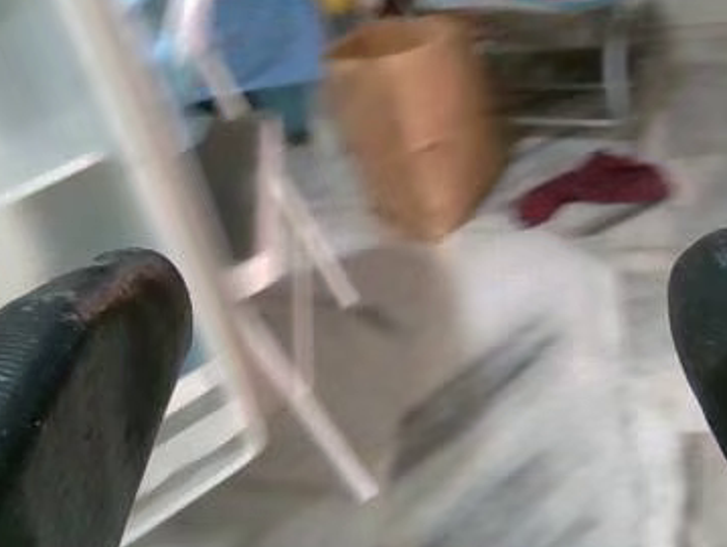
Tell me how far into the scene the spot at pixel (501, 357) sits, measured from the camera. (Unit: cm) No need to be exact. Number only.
119
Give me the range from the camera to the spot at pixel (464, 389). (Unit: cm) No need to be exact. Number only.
115
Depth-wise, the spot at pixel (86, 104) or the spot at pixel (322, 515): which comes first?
spot at pixel (86, 104)
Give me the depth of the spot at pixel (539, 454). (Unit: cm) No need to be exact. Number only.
104
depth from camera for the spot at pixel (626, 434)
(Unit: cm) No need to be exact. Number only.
104
